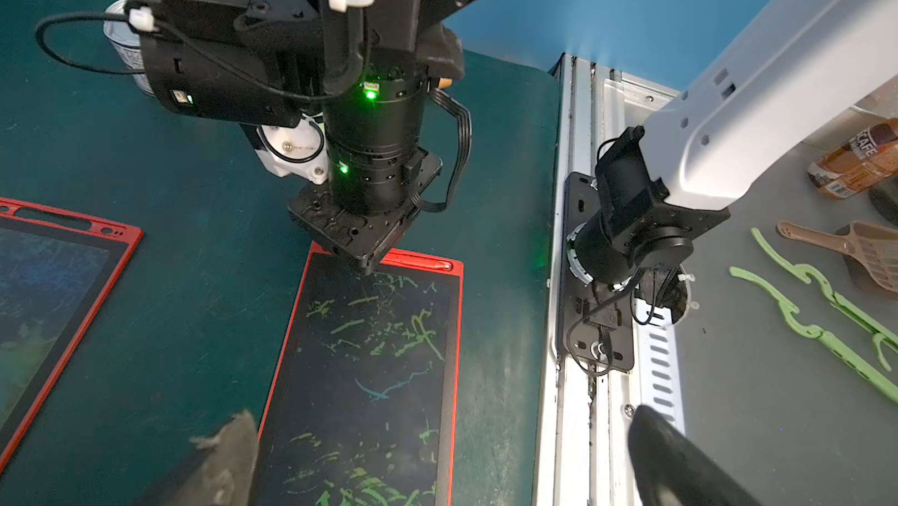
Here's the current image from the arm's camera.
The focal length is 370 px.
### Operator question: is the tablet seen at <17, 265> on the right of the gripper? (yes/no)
No.

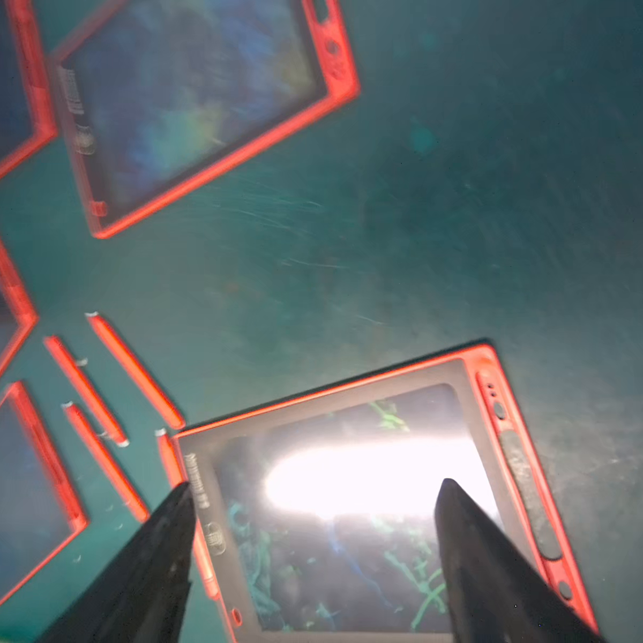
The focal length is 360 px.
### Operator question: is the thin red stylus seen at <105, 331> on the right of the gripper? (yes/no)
No.

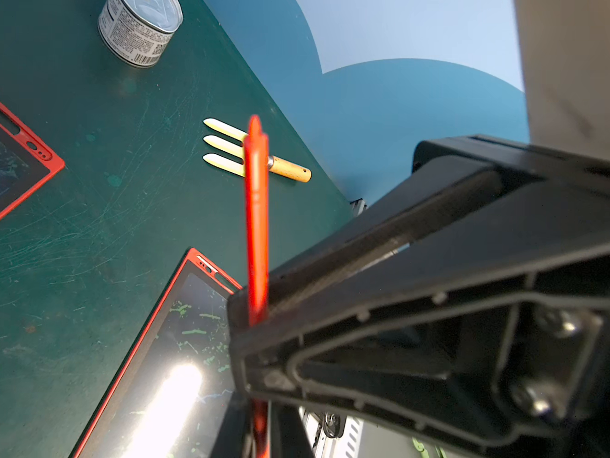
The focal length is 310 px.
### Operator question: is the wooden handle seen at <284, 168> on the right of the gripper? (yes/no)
Yes.

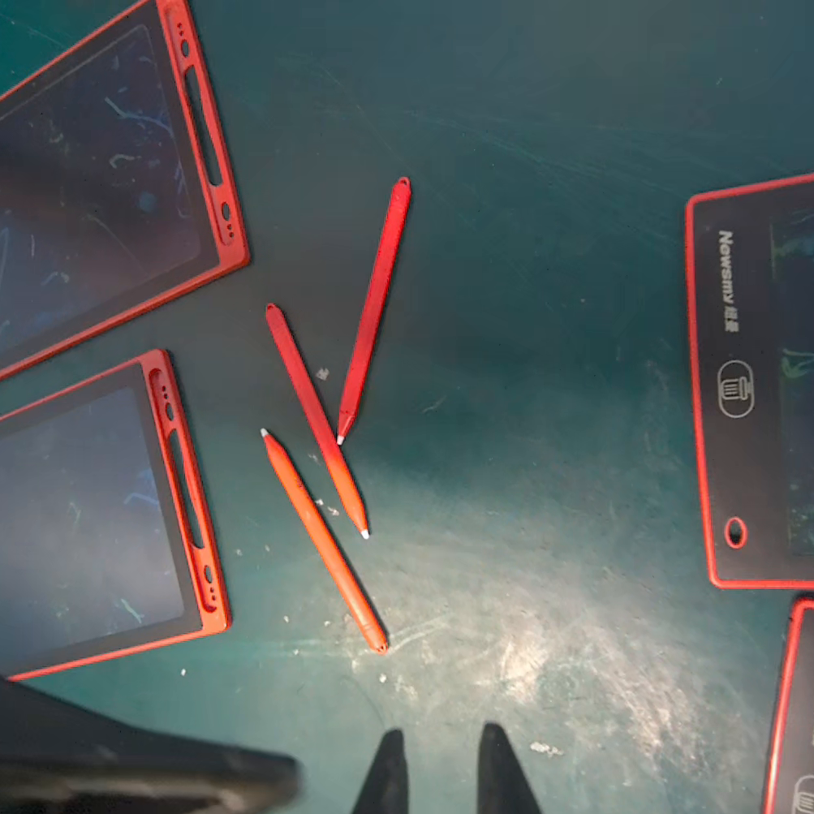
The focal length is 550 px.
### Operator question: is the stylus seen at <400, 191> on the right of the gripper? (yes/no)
No.

